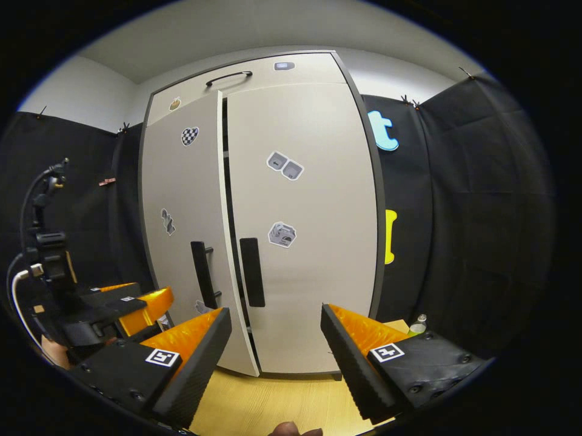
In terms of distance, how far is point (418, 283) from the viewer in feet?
3.15

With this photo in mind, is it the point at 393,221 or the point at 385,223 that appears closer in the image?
the point at 385,223

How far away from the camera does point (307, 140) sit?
1.002ft

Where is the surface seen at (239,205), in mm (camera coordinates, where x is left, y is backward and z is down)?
(84, -310, -23)

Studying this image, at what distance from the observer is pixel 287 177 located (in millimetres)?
308

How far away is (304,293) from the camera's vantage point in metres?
0.33

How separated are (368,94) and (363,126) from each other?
1.00 metres

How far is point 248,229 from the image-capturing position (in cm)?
31.3

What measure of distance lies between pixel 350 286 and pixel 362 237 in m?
0.10

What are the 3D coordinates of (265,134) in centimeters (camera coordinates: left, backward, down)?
(4.1, -30.4, -16.4)

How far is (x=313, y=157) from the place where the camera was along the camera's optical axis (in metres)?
0.31

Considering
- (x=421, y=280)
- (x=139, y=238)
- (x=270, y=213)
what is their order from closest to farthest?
(x=270, y=213) → (x=139, y=238) → (x=421, y=280)

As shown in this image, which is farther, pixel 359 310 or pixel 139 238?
pixel 139 238

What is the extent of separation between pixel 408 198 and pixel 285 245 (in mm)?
918

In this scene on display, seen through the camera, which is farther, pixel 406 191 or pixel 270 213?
pixel 406 191

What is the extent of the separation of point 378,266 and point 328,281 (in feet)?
0.33

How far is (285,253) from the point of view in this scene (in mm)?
317

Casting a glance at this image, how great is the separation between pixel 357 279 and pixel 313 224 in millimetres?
144

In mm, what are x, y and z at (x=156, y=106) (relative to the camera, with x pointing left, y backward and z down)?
(358, -354, -357)

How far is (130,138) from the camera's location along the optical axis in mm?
785

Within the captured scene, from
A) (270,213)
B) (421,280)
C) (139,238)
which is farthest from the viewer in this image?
(421,280)

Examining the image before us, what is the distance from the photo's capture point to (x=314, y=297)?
32.6 cm

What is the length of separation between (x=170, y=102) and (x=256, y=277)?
20.71 inches
